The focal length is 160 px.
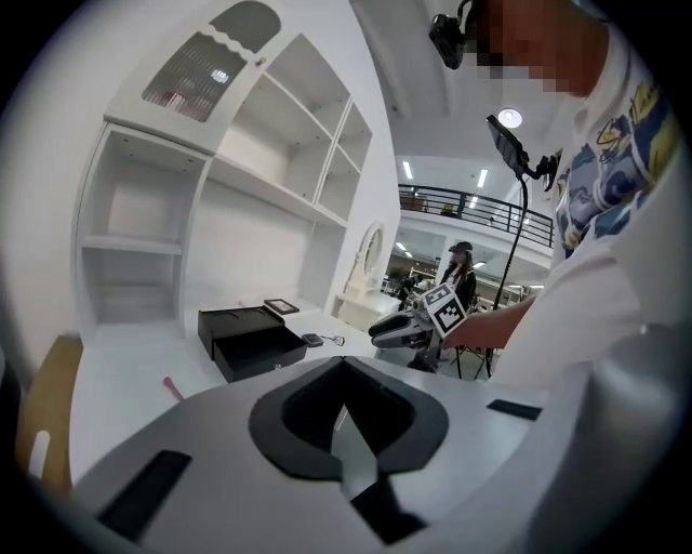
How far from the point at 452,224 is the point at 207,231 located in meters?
4.571

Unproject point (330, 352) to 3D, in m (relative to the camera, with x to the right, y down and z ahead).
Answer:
(-0.047, 0.269, 0.560)

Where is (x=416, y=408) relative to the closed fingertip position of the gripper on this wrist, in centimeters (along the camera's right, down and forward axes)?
(2.1, -0.3, -6.0)

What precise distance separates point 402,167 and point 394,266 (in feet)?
10.279

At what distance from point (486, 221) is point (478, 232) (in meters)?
0.618

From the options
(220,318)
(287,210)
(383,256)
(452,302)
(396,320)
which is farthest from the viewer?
(383,256)

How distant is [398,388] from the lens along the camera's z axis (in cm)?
6.5

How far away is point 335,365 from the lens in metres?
0.093

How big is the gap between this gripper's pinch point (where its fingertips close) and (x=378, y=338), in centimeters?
23.4

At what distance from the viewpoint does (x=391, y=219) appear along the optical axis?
219.8cm

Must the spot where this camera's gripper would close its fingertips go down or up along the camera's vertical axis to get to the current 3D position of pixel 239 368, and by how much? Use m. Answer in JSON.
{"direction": "down", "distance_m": 0.172}

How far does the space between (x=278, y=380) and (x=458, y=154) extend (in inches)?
211.33

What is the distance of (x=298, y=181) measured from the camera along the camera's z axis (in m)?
0.658

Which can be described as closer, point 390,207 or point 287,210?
point 287,210

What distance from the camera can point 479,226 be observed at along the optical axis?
3.204 meters

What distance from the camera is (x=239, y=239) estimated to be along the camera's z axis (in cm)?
62.9

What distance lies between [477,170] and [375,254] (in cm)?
438.1

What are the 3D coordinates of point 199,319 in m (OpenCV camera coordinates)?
(-0.420, 0.122, 0.377)

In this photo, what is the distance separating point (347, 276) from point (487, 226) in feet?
13.085

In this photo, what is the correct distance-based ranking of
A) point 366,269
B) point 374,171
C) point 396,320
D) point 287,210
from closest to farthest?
point 396,320 < point 287,210 < point 374,171 < point 366,269

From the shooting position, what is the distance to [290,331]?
50.3 cm

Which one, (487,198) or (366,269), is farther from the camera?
(487,198)

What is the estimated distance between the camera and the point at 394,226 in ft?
7.790

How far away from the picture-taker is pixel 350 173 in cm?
84.0

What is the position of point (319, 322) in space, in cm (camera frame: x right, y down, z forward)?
(-11.6, 21.9, 77.4)

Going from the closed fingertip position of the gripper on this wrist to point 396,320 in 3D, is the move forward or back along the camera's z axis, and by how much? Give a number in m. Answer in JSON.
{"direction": "forward", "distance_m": 0.250}
